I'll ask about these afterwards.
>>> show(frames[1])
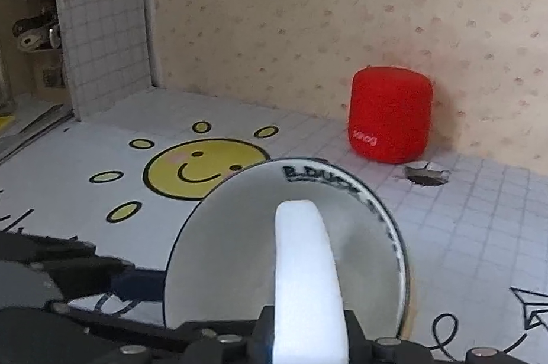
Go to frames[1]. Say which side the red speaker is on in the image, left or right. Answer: Right
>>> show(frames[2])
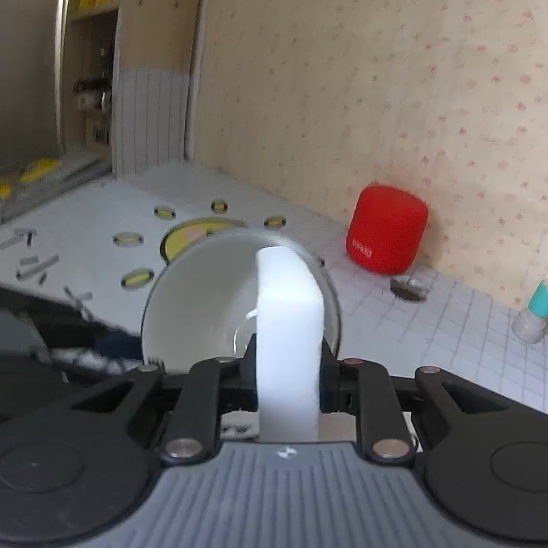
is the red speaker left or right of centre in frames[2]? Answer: Right
